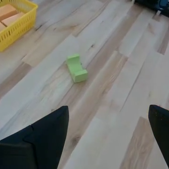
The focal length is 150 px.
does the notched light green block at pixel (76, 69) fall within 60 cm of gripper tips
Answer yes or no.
Yes.

